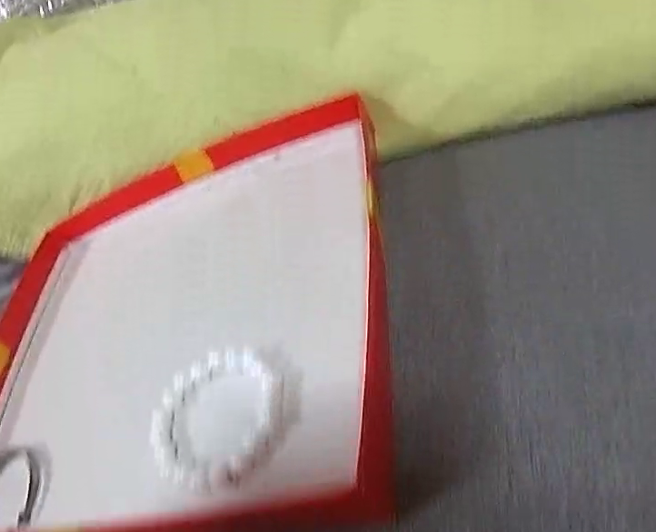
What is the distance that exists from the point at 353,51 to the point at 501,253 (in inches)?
6.69

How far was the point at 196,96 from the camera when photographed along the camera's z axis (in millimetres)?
366

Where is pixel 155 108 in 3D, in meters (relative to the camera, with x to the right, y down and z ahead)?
(-0.116, -0.116, 0.370)

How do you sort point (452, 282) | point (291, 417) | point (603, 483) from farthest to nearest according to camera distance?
point (452, 282) > point (291, 417) > point (603, 483)

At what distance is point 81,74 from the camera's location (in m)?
0.37

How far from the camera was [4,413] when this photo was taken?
0.31m

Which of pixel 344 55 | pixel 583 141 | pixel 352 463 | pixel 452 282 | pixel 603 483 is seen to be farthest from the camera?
pixel 344 55

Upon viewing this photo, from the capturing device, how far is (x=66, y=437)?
0.862 feet

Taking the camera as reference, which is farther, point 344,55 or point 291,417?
point 344,55

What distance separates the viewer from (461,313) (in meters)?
0.23

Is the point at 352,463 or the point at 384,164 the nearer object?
the point at 352,463

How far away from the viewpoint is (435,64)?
32.4 centimetres

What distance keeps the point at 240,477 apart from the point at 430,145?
0.24 meters

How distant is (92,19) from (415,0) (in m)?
0.26

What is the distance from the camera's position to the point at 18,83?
0.39 meters

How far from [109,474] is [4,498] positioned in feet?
0.28

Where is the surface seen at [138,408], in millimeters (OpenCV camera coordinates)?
(-92, 66, 252)

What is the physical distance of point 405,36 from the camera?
0.33m

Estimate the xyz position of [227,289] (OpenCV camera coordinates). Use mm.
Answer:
(-52, 11, 290)

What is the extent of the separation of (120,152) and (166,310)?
0.499ft

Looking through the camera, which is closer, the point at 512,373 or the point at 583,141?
the point at 512,373

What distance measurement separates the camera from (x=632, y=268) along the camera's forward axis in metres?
0.22

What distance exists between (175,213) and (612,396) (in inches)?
11.90
